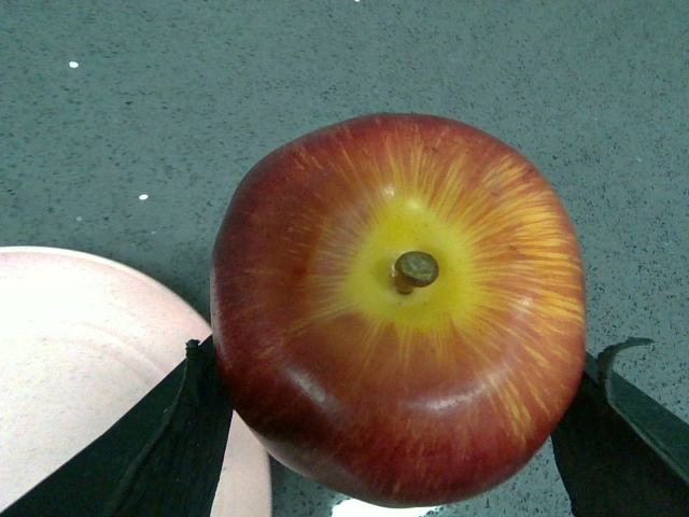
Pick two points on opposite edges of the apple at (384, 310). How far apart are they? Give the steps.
Real size: about 6.8 cm
Opposite edges: (211, 310), (584, 310)
Size in pixels = 584 - 211 = 373 px
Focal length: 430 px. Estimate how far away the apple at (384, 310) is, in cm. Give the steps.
Distance = focal length * real size / size in pixels = 430 * 6.8 / 373 = 7.8 cm
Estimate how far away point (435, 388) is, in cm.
6.8
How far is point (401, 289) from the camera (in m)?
0.073
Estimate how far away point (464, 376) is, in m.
0.068
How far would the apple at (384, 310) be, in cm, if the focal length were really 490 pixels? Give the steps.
Distance = focal length * real size / size in pixels = 490 * 6.8 / 373 = 8.9 cm
